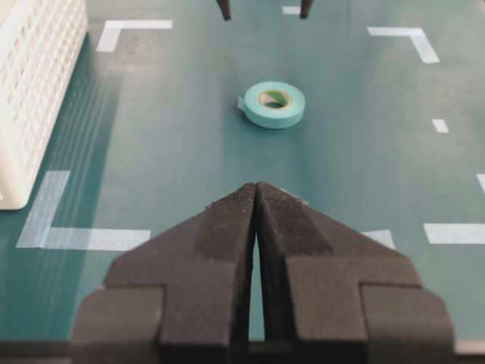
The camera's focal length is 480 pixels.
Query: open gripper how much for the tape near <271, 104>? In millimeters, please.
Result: 62 millimetres
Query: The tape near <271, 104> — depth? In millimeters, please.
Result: 440 millimetres
